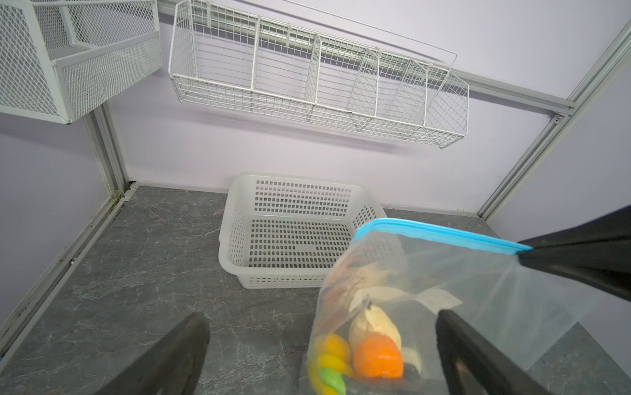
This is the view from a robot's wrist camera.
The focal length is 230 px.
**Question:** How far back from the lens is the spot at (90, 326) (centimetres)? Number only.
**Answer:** 35.2

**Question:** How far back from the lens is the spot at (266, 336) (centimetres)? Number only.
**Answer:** 39.4

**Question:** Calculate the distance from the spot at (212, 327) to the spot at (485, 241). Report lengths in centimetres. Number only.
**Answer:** 40.7

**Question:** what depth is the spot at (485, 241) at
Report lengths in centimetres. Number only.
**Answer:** 15.3

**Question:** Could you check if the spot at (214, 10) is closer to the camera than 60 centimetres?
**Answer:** yes

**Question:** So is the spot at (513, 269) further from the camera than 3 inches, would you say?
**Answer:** yes

